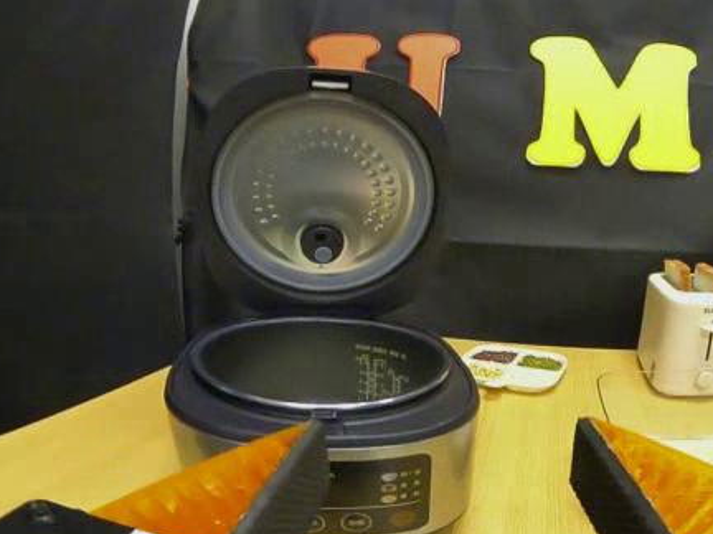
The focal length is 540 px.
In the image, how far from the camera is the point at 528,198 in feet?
3.013

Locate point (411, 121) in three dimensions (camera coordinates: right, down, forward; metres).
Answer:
(0.046, -0.144, 0.442)

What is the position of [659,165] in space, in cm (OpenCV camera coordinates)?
(55.3, -20.4, 83.6)

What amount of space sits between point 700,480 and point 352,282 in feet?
1.324

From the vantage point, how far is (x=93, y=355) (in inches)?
39.84

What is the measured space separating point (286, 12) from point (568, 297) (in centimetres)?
89.0

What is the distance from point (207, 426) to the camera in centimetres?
29.8

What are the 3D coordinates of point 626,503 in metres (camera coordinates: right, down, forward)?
(0.058, 0.066, 0.100)

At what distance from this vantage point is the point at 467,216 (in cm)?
95.4

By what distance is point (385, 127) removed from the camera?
448mm

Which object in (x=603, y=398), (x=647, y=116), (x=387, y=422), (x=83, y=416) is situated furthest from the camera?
(x=647, y=116)

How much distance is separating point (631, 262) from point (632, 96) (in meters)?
0.361

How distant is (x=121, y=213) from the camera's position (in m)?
1.025

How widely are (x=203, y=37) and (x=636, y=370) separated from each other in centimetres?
114.4

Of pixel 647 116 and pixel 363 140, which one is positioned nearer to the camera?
pixel 363 140

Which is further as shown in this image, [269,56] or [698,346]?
[269,56]

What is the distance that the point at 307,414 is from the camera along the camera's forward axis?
309 mm

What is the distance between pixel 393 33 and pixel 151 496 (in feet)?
3.408

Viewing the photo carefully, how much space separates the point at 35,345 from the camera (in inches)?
35.90

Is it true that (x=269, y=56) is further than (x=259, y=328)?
Yes

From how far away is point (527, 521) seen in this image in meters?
0.372

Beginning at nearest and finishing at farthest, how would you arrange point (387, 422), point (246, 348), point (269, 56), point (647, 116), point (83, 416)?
1. point (387, 422)
2. point (246, 348)
3. point (83, 416)
4. point (647, 116)
5. point (269, 56)

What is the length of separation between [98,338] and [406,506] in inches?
36.09
